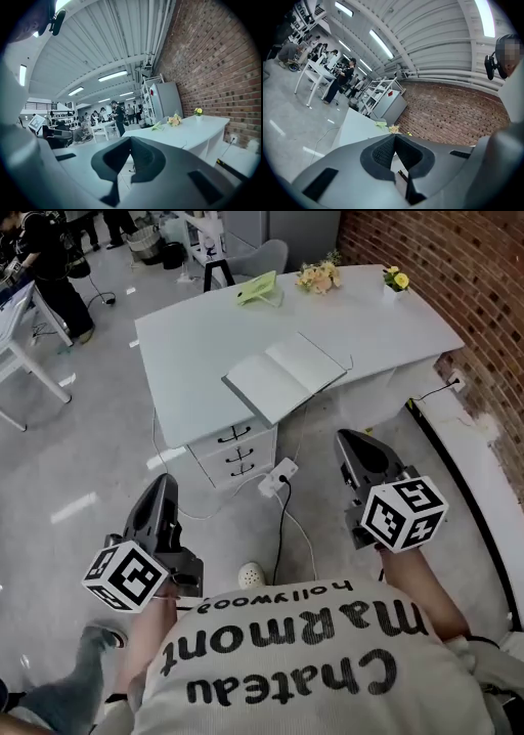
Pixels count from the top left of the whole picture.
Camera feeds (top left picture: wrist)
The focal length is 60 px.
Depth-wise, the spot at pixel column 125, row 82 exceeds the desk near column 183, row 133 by 3.49m.
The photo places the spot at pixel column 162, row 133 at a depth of 0.60m.
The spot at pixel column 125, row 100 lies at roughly 4.65m from the camera.
